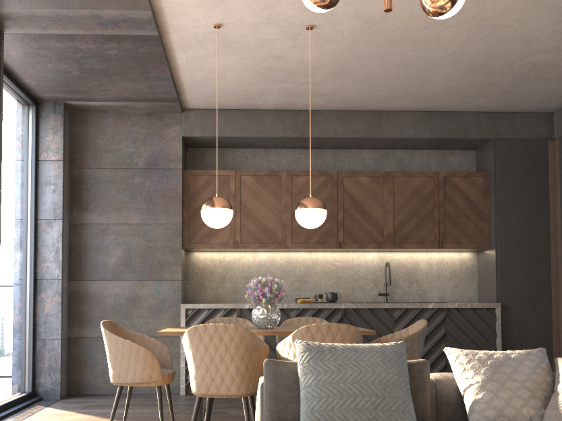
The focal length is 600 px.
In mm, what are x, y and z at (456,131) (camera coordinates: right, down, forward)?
(1915, -850, 6720)

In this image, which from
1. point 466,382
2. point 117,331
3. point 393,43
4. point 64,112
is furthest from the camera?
point 64,112

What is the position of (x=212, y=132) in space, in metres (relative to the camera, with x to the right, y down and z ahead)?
(-0.74, -0.83, 6.53)

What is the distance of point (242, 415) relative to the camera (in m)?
4.91

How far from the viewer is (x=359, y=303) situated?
6.24 metres

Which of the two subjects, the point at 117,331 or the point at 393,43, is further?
the point at 393,43

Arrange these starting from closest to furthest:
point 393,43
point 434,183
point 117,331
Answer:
point 117,331
point 393,43
point 434,183

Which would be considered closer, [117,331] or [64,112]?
[117,331]

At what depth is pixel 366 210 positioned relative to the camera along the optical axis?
6.66 metres

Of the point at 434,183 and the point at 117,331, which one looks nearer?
the point at 117,331

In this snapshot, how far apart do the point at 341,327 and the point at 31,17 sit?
3114 mm

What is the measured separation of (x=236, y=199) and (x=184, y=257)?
0.87m

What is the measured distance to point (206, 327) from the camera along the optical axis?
3.49 m

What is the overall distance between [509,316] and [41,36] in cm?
525

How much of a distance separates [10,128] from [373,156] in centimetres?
391

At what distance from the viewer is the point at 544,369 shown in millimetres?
2788

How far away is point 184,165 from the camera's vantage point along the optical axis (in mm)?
6724

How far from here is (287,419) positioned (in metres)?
2.64

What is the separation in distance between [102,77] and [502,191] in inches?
169

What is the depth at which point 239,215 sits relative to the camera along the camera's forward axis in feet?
21.5

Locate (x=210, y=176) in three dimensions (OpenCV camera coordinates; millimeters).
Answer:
(-778, -365, 6600)

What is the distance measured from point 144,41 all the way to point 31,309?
2828 millimetres

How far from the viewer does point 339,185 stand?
6.68 metres
